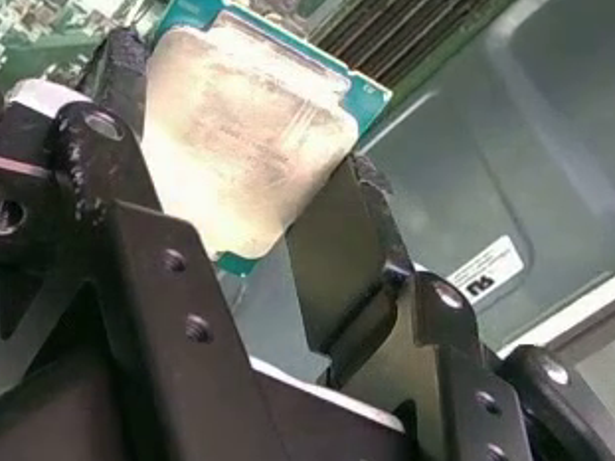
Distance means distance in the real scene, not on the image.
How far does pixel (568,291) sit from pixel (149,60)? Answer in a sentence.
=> Measured in 3D, the distance from pixel (149,60) to pixel (568,291) is 143 mm.
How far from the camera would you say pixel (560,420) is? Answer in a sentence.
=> Pixel (560,420) appears at a camera distance of 112 mm.
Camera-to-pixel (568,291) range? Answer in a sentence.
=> Pixel (568,291) is at a depth of 228 mm.
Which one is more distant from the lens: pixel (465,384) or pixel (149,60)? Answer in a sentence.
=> From the camera's viewpoint, the farther of pixel (465,384) and pixel (149,60) is pixel (149,60).
